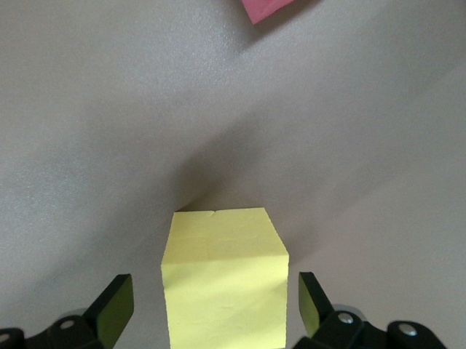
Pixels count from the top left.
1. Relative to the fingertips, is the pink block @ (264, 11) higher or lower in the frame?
higher
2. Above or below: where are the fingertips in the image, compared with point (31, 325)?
above
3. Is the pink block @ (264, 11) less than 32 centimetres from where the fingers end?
yes
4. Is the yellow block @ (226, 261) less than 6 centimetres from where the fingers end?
yes
